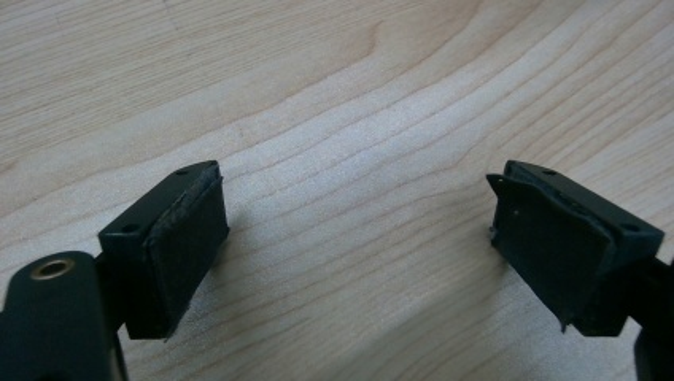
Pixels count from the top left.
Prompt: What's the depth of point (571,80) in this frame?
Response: 12.6 centimeters

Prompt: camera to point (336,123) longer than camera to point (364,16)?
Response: Nope

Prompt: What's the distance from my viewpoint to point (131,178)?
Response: 10.7 centimeters

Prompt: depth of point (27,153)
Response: 11.0 centimeters

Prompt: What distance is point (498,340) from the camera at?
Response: 8.9 centimeters

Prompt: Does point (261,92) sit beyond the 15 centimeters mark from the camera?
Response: Nope

